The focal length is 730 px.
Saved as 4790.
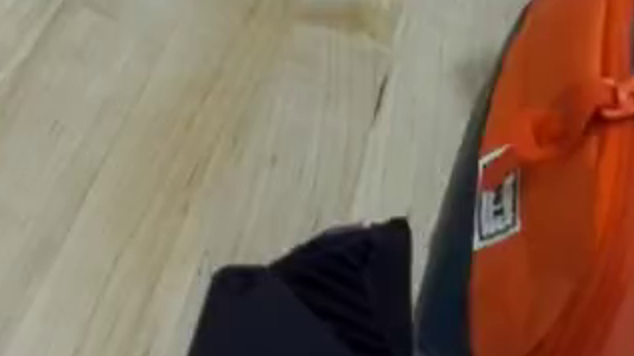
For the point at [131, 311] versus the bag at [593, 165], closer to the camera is the bag at [593, 165].
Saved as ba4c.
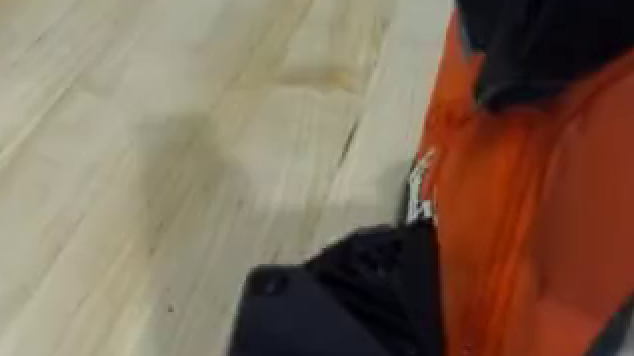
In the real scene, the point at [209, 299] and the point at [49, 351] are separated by 5 cm, point to point.
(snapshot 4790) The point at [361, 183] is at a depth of 29 cm.
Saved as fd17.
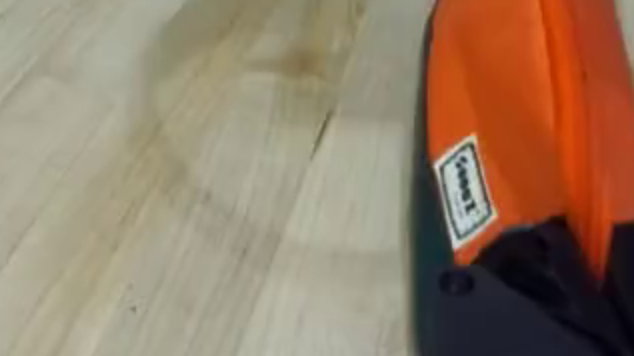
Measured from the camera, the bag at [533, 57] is 22 cm away.
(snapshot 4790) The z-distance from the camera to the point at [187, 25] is 32 cm.
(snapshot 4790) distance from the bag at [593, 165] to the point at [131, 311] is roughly 15 cm
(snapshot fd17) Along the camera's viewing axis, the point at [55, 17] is 38 cm out.
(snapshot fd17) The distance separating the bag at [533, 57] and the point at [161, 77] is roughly 19 cm.
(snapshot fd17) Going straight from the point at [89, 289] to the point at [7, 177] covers 7 cm.
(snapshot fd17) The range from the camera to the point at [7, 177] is 31 cm.
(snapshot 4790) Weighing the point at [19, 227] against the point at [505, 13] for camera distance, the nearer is the point at [19, 227].
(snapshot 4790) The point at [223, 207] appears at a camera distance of 27 cm.
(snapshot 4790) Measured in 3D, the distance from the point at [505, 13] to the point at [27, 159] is 23 cm.
